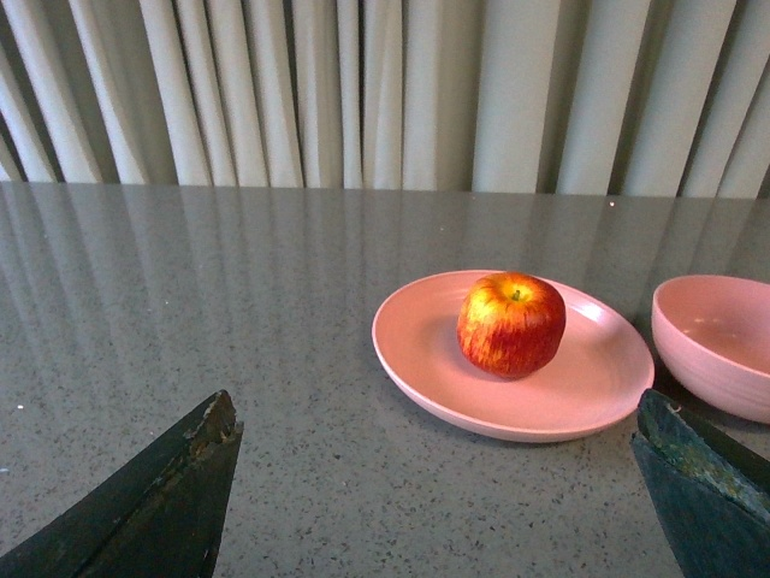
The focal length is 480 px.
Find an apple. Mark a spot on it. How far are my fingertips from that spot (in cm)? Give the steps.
Where the fingertips would meet: at (426, 397), depth ≈ 10.2 cm
Apple: at (511, 323), depth ≈ 30.2 cm
Ahead = object depth - fingertip depth = 30.2 - 10.2 = 20.0 cm
Right of the fingertips ≈ 7.1 cm
Down from the fingertips ≈ -0.4 cm
Straight-line distance = sqrt(ahead^2 + right^2 + down^2) = sqrt(20.0^2 + 7.1^2 + (-0.4)^2) = 21.2 cm
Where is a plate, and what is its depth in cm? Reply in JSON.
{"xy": [481, 399], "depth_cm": 31.9}
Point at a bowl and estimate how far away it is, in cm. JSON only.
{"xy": [722, 363], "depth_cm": 27.6}
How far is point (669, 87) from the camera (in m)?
0.641
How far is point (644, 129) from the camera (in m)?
0.687
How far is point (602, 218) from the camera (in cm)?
64.9
